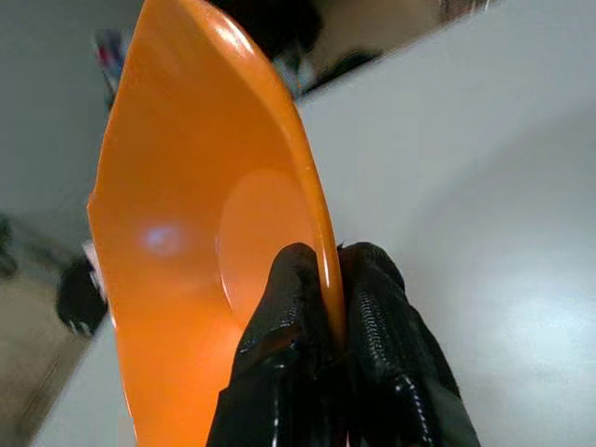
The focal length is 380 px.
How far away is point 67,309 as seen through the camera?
0.846 metres

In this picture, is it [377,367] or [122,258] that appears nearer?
[377,367]

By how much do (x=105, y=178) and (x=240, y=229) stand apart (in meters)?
0.069

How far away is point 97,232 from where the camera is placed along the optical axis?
0.634 ft

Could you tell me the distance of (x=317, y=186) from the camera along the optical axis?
74mm

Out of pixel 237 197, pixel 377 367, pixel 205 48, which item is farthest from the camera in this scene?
pixel 237 197

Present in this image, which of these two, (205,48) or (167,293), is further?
(167,293)

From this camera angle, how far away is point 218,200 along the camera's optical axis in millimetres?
183

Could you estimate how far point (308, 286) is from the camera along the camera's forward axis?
0.243 ft

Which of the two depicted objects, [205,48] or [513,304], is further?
[513,304]

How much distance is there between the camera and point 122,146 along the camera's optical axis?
16.6 centimetres

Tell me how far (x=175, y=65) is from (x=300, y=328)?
3.86 inches

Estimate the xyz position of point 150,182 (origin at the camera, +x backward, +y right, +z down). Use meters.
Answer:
(-0.182, -0.071, -0.020)

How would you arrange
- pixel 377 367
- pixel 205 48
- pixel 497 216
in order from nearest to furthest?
pixel 377 367, pixel 205 48, pixel 497 216

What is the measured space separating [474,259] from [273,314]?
0.222 m

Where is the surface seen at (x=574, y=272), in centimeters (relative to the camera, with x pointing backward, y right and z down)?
(-21.0, 15.3, 2.7)

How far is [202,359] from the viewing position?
0.194 m

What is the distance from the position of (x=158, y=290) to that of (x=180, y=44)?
0.435ft

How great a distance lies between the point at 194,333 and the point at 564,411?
180mm

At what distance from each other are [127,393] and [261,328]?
15.5 centimetres

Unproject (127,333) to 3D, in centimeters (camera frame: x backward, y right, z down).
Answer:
(-19.5, -8.7, 5.6)

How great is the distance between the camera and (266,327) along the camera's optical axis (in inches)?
2.62

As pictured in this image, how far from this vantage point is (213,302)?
0.662ft
